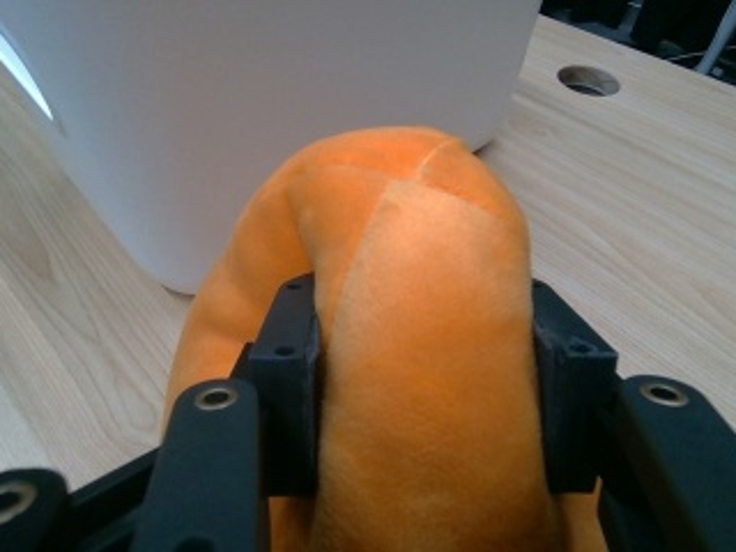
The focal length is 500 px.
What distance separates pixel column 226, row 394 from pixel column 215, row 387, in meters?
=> 0.002 m
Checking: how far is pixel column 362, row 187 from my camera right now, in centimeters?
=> 8.4 cm
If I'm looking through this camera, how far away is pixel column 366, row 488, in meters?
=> 0.067 m
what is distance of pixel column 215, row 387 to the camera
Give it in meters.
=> 0.070 m
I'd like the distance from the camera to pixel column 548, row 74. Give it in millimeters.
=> 403 mm
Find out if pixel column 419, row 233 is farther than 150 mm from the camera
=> no
